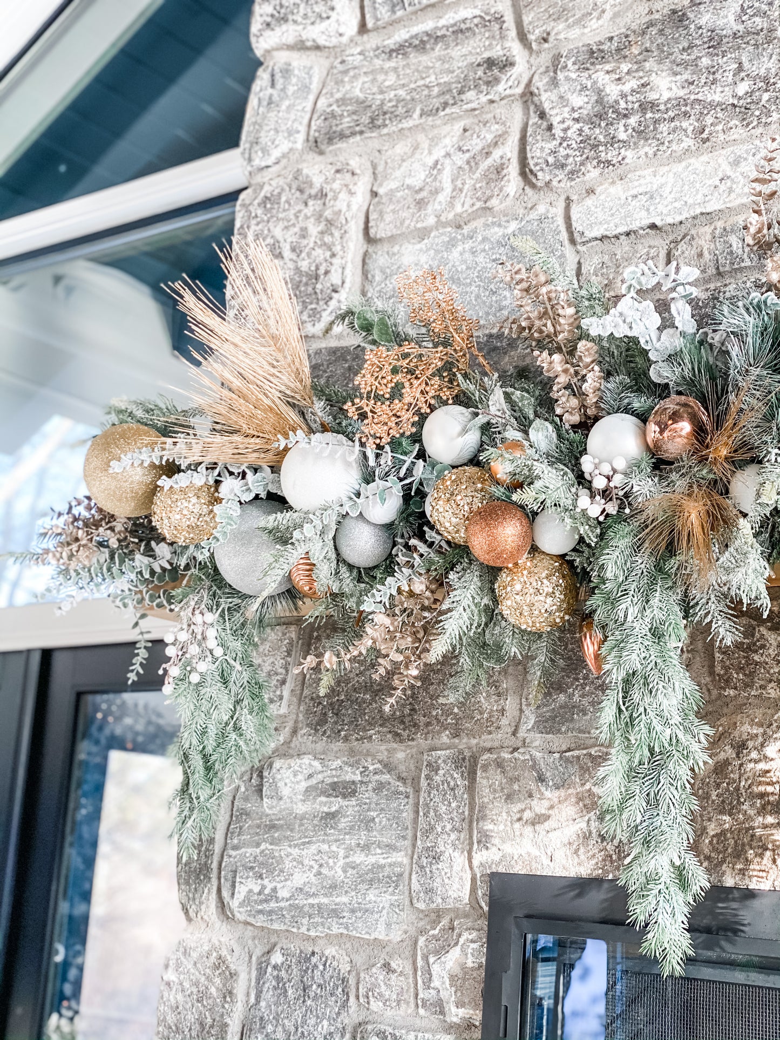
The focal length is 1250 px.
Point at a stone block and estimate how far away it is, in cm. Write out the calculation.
Location: (407, 714)
Endpoints: (300, 708), (504, 704)
Apparent span = sqrt((504 - 300)^2 + (708 - 704)^2) = 204 px
True span ≈ 34.7 cm
Distance = focal length * true span / apparent span = 1250 * 34.7 / 204 = 212.6 cm
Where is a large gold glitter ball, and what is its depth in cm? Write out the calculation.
Location: (127, 481)
Endpoints: (123, 422), (125, 516)
Apparent span = sqrt((125 - 123)^2 + (516 - 422)^2) = 94 px
True span ≈ 15.1 cm
Distance = focal length * true span / apparent span = 1250 * 15.1 / 94 = 200.8 cm
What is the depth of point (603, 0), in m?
2.224
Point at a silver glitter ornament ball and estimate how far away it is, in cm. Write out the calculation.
Location: (250, 551)
Endpoints: (246, 594), (254, 499)
Apparent span = sqrt((254 - 246)^2 + (594 - 499)^2) = 95 px
True span ≈ 14.8 cm
Distance = focal length * true span / apparent span = 1250 * 14.8 / 95 = 194.7 cm
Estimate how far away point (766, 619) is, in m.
1.838
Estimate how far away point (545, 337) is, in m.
1.787
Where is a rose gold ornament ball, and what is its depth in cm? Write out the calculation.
Location: (499, 534)
Endpoints: (472, 512), (523, 555)
Apparent span = sqrt((523 - 472)^2 + (555 - 512)^2) = 67 px
True span ≈ 9.1 cm
Distance = focal length * true span / apparent span = 1250 * 9.1 / 67 = 169.8 cm
